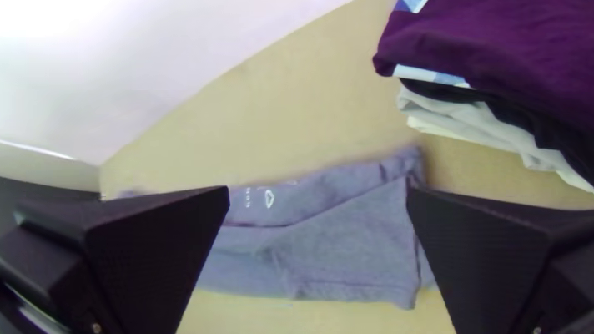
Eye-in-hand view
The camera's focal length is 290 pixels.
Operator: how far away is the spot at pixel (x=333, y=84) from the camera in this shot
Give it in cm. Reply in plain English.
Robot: Along the camera's viewing axis, the spot at pixel (x=333, y=84) is 36.8 cm out.
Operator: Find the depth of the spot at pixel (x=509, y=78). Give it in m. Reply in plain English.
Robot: The distance between the lens and the spot at pixel (x=509, y=78) is 0.145 m.
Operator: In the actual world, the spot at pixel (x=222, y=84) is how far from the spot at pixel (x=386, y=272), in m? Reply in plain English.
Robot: The distance of the spot at pixel (x=222, y=84) from the spot at pixel (x=386, y=272) is about 0.388 m.
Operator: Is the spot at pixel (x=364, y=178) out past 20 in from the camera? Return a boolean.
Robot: False
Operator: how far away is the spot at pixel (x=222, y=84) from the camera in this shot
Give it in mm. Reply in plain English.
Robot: In camera coordinates, the spot at pixel (x=222, y=84) has a depth of 470 mm.
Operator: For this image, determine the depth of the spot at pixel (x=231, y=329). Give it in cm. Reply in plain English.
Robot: Measured from the camera, the spot at pixel (x=231, y=329) is 42.0 cm away.
